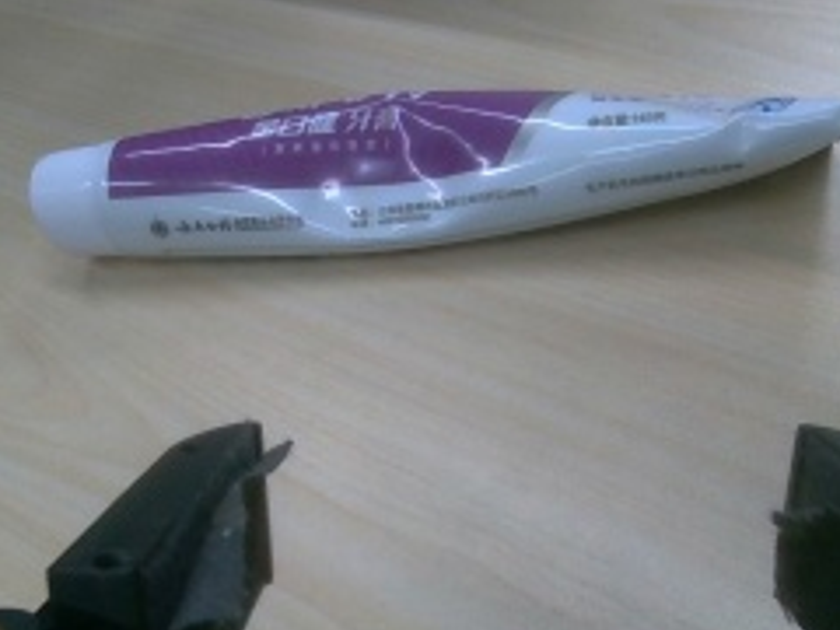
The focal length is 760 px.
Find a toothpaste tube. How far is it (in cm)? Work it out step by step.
Position in the image: (428, 162)
Edge pixels: (447, 92), (466, 238)
Apparent span = sqrt((466 - 447)**2 + (238 - 92)**2) = 147 px
True span ~ 3.4 cm
Depth = focal length * true span / apparent span = 760 * 3.4 / 147 = 17.6 cm
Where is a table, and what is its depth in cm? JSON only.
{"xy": [519, 575], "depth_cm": 14.6}
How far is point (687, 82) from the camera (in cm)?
21.5
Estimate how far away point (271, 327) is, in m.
0.190
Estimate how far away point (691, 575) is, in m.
0.140
